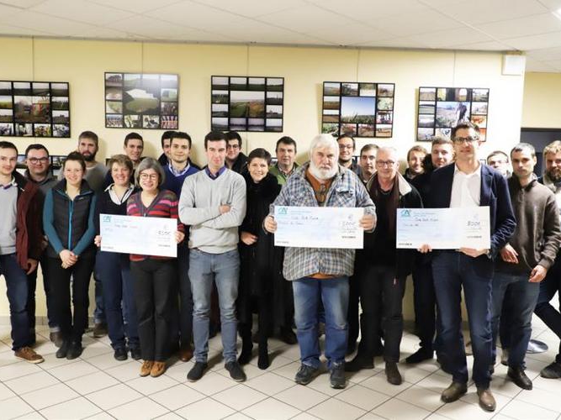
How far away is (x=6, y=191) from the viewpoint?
11.5ft

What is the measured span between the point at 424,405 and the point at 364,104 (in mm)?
2854

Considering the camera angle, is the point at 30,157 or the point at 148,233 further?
the point at 30,157

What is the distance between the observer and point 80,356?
371 centimetres

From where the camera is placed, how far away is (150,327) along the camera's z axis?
11.1 ft

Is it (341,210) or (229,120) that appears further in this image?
(229,120)

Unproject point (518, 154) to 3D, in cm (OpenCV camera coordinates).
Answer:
(162, -37, 312)

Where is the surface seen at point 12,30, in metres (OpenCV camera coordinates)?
(-2.48, -1.66, 4.26)

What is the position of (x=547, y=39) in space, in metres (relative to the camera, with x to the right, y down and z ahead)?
(2.53, -1.61, 4.34)

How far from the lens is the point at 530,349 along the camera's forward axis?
399cm

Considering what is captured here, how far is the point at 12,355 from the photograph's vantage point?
12.2 ft

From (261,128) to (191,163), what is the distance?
0.87m

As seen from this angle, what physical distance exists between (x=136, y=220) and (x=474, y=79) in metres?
3.56

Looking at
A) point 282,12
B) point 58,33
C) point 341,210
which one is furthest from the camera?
point 58,33

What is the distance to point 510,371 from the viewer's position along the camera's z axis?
3.36 metres

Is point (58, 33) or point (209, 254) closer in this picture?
point (209, 254)

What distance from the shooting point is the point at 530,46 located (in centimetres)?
453

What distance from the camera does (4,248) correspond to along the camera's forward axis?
11.5ft

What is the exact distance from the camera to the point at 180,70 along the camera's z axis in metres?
4.57

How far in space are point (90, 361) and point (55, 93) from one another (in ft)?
8.54

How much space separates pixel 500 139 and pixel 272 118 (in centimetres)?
233

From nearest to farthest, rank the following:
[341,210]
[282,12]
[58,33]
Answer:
[341,210] < [282,12] < [58,33]

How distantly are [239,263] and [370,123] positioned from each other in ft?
7.19
